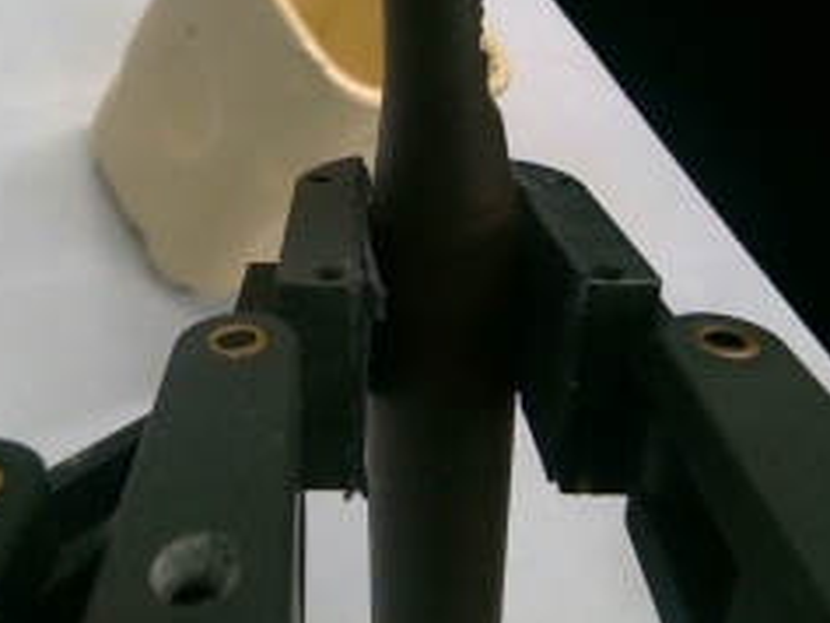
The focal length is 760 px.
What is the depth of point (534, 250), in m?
0.087
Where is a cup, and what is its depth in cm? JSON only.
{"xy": [243, 92], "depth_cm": 19.8}
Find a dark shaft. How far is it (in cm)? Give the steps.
Position in the image: (443, 180)
Opposite edges: (372, 213), (513, 213)
Apparent span = 513 - 372 = 141 px
Actual span ≈ 1.6 cm
Depth = focal length · actual span / apparent span = 760 · 1.6 / 141 = 8.6 cm
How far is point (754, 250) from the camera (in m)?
1.099
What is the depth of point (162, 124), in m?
0.226
